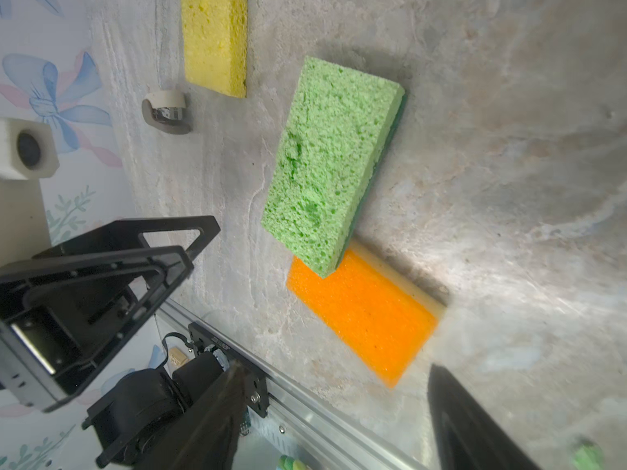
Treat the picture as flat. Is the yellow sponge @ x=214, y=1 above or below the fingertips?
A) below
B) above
B
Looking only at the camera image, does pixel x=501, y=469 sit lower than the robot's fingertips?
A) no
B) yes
B
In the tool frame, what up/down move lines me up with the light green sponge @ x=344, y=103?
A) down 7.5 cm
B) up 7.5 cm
B
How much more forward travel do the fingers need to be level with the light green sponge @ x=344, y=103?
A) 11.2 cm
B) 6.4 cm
A
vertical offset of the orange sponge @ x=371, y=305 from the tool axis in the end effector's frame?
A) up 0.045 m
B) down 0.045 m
B
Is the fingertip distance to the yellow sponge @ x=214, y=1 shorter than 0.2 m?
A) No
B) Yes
A
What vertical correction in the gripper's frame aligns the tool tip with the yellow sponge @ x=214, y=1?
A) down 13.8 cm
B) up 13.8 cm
B
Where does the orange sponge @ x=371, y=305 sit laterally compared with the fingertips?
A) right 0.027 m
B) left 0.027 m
A
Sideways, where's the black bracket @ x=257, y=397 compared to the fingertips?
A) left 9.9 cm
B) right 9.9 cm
A
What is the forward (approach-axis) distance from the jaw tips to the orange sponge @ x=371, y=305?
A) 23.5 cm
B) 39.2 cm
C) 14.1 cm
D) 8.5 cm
D
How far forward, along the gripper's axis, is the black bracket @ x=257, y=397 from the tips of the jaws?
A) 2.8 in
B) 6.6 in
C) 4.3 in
B
